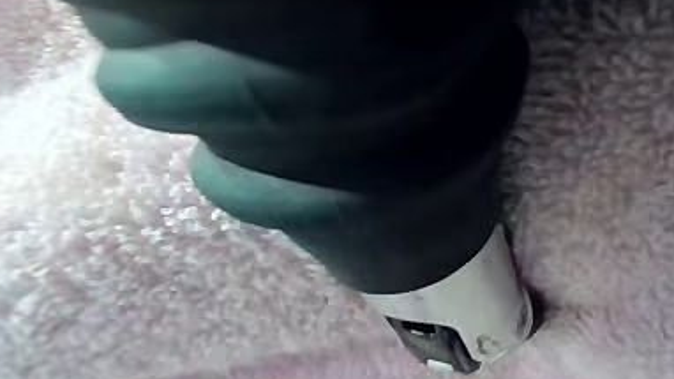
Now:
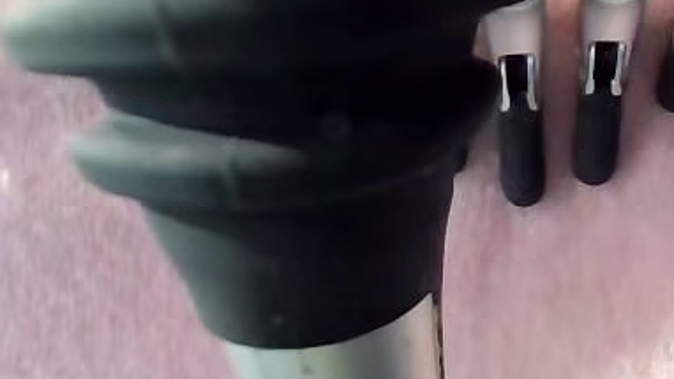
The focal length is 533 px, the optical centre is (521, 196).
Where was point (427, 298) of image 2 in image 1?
on the gripper
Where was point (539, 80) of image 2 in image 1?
moved
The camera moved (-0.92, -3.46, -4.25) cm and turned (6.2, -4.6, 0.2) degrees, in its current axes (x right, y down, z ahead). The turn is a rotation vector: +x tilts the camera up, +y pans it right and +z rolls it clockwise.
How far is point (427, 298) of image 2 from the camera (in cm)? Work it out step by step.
Same point in image 1: it moves with the camera, so can't triangulate
Depth ≈ 6.6 cm
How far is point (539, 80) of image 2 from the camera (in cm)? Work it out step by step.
Same point in image 1: it moved, so can't triangulate
Depth ≈ 14.0 cm
